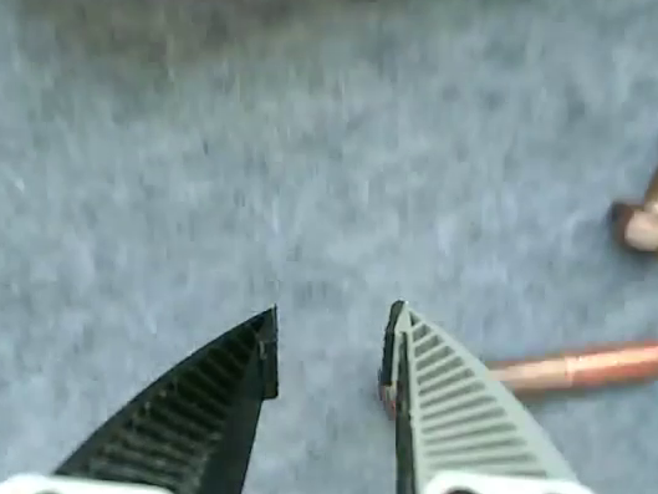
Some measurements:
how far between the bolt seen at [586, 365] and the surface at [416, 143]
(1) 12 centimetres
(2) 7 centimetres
(2)
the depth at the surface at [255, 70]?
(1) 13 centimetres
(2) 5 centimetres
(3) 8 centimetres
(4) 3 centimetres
(1)
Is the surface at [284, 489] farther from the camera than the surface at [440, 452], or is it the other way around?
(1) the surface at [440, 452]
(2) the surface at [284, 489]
(2)
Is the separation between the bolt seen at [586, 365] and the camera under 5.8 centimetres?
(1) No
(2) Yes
(1)
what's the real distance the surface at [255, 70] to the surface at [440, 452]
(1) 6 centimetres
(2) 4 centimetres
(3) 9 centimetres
(3)
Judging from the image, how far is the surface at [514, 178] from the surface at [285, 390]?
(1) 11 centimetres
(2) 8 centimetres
(2)
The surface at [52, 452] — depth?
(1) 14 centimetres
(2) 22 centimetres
(1)
